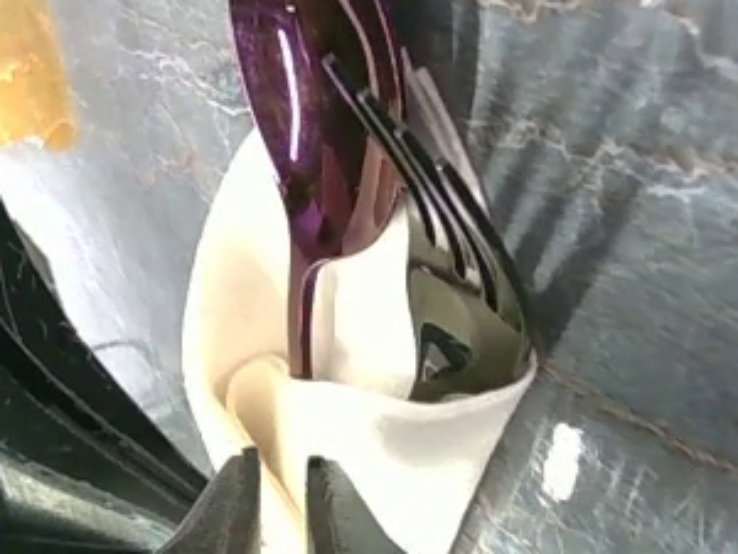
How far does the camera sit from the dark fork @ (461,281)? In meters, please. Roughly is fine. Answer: That's 0.13 meters.
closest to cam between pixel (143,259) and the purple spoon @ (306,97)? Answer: The purple spoon @ (306,97) is closest.
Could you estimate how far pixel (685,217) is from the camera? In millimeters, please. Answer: Close to 97 millimeters.
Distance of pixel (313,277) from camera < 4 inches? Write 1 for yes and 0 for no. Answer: 0
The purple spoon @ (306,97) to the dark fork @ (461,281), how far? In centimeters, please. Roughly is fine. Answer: I get 3 centimeters.
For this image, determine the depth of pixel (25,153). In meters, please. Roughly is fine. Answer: Maybe 0.32 meters.
